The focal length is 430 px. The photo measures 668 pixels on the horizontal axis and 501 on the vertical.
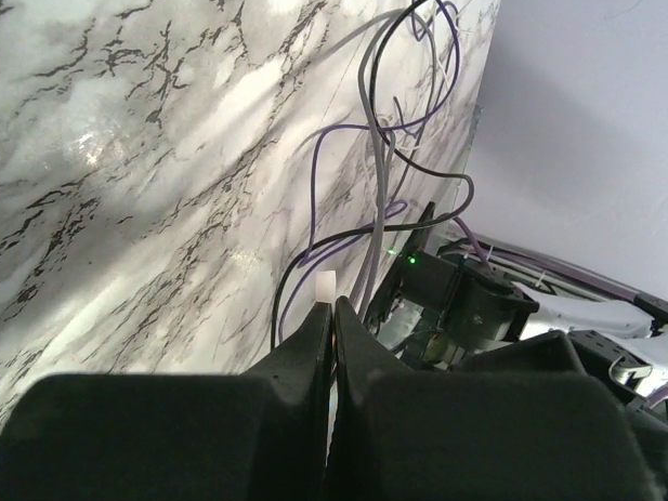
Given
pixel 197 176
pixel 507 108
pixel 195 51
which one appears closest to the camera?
pixel 195 51

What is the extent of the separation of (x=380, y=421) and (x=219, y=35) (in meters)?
0.125

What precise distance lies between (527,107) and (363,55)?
49.6 centimetres

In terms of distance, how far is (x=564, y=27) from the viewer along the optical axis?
20.60 inches

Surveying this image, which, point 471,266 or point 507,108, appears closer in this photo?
point 471,266

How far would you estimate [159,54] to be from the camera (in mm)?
109

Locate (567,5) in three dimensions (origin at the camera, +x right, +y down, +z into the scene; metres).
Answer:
(0.285, -0.298, 0.507)

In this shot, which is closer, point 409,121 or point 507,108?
point 409,121

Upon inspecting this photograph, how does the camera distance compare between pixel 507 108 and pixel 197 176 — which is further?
pixel 507 108

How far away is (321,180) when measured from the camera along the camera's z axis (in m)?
0.225

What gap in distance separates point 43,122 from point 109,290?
0.171ft

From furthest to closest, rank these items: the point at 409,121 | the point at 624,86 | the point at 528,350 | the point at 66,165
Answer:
the point at 624,86
the point at 409,121
the point at 528,350
the point at 66,165

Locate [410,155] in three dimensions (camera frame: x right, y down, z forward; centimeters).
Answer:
(6.7, -8.3, 36.7)

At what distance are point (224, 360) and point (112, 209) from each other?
0.368ft

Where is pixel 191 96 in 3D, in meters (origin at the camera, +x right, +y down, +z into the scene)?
(-0.042, -0.045, 0.124)

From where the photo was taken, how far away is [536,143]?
2.117 ft

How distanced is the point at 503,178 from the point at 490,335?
1.222 feet

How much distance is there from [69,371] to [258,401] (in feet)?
0.379

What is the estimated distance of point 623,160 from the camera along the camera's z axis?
23.68 inches

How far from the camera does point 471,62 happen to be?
17.56 inches

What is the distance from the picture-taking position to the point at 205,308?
6.83 inches

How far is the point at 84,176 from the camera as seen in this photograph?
103 millimetres

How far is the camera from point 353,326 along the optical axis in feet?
0.362
